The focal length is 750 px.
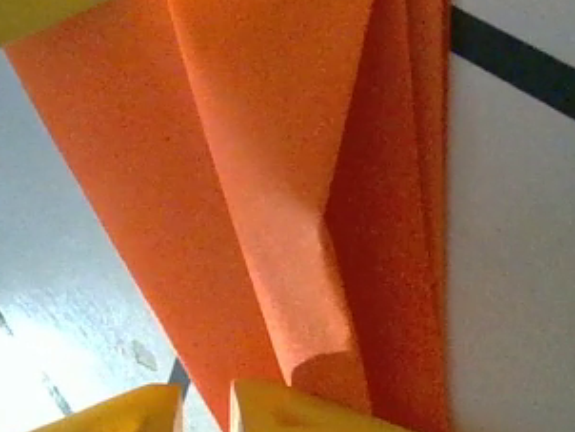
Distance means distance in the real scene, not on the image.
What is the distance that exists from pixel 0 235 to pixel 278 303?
8.0 centimetres

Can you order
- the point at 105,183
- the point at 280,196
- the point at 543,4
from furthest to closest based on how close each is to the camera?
1. the point at 105,183
2. the point at 280,196
3. the point at 543,4

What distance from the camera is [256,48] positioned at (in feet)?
0.274

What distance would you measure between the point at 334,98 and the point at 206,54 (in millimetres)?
17

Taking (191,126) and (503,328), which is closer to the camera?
(503,328)

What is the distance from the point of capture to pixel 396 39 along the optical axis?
75 millimetres

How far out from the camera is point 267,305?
0.094 metres

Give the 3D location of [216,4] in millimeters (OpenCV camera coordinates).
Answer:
(-8, -24, 85)

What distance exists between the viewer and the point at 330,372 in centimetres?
9.0

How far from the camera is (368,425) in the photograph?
8.0 cm

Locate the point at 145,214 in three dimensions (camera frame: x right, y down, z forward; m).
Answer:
(-0.020, 0.000, 0.107)

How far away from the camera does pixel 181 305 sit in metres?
0.107

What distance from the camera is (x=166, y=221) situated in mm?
105

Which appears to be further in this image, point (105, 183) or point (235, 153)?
point (105, 183)

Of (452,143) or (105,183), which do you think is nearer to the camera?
(452,143)

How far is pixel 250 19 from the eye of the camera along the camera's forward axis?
0.083m

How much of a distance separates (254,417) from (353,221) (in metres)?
0.023

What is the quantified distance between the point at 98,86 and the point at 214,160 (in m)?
0.023

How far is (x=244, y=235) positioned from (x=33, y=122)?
0.057m

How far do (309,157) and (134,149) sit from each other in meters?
0.032

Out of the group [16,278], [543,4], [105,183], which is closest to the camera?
[543,4]

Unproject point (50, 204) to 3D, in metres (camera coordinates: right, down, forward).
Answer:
(-0.042, -0.002, 0.131)

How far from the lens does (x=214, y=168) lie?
0.323ft
